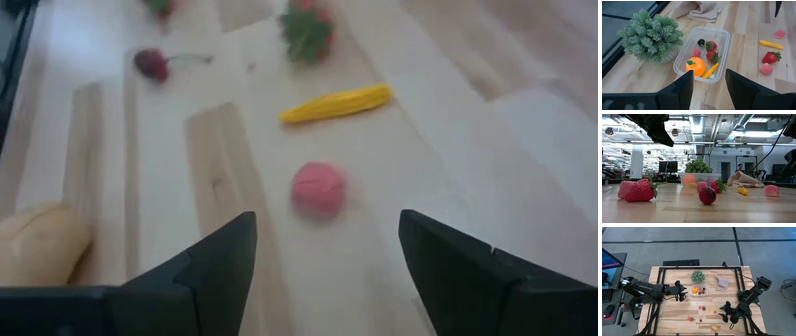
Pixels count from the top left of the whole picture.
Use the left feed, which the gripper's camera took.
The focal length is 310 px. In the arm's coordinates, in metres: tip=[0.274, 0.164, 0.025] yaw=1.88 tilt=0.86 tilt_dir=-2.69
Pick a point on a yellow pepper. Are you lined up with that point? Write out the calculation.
Yellow pepper: at (336, 103)
Spot straight below the gripper: (337, 250)
Offset right in the picture ≈ 0.005 m
Offset up in the picture ≈ 0.085 m
Picture right, in the arm's axes = (cos(yaw), sin(yaw)) = (cos(1.88), sin(1.88)) = (-0.304, 0.953)
Picture up, in the arm's axes = (-sin(yaw), cos(yaw)) = (-0.953, -0.304)
Move = offset right × picture right + offset up × picture up = 0.005 × (-0.304, 0.953) + 0.085 × (-0.953, -0.304) = (-0.083, -0.021) m
Goal = tip + move = (0.274, 0.164) + (-0.083, -0.021) = (0.191, 0.143) m
Length of the move = √((-0.083)² + (-0.021)²) = 0.086 m
Lined up (within 0.02 m)? 0.086 ≥ 0.02, so no
